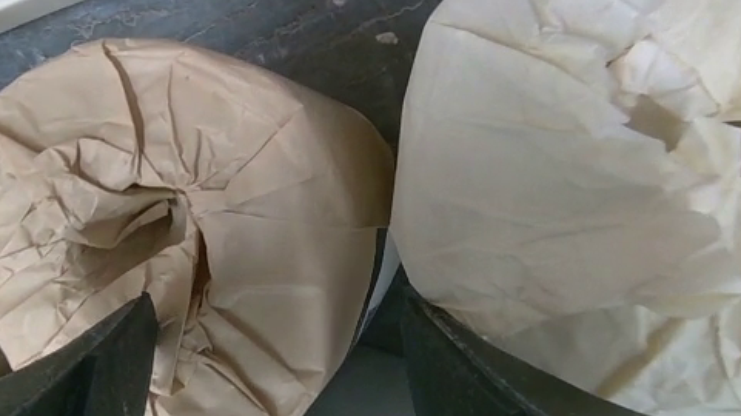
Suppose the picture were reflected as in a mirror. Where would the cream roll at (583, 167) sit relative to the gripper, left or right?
Left
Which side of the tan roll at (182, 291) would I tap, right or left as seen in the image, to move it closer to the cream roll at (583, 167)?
Left
